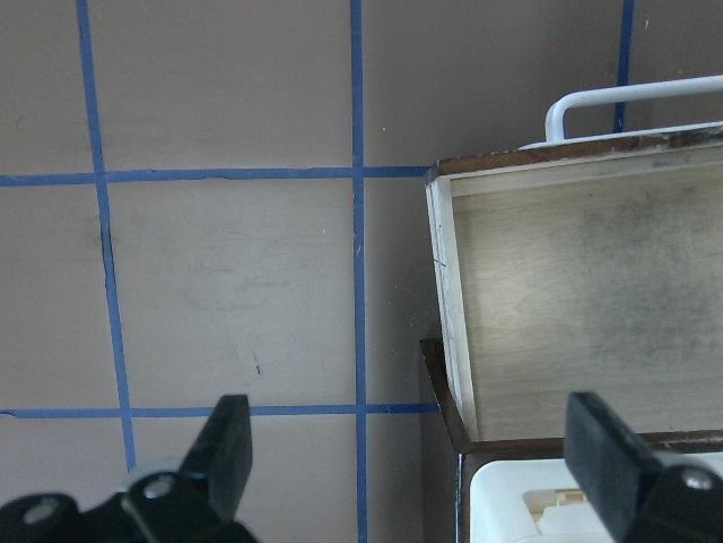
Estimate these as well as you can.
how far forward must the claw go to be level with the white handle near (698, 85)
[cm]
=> Looks like 21.8 cm.
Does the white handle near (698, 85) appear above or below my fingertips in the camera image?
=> The white handle near (698, 85) appears above the fingertips in the camera image.
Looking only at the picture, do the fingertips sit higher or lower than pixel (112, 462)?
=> The fingertips are higher in the picture.
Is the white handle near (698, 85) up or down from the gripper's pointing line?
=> You'd move up.
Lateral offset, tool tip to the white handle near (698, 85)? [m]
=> From here, 0.198 m to the right.
